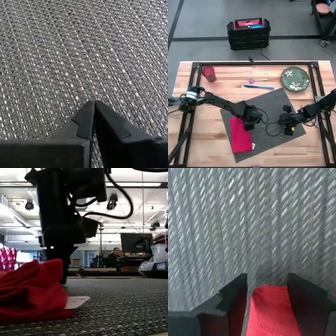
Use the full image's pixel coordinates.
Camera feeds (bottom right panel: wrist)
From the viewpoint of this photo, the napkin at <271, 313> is 10.4 cm away.
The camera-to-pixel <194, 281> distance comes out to 12.9 cm.
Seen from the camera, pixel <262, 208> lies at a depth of 10.7 cm.
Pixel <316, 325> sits 6.6 cm from the camera.
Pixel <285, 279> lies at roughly 11.5 cm from the camera.
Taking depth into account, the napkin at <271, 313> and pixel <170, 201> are 11.2 cm apart.
